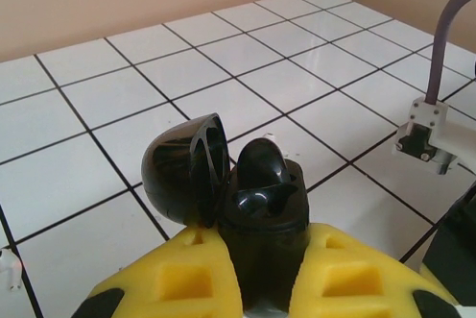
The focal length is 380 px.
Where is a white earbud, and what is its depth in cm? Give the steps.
Pixel: (9, 261)
Edges: (0, 249), (20, 285)
Size in pixels = sqrt((20 - 0)^2 + (285 - 249)^2) = 41 px
Physical size: about 3.1 cm
Distance = focal length * physical size / size in pixels = 380 * 3.1 / 41 = 28.7 cm
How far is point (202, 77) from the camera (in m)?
0.514
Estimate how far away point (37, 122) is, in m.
0.414
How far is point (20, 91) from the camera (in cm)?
45.6
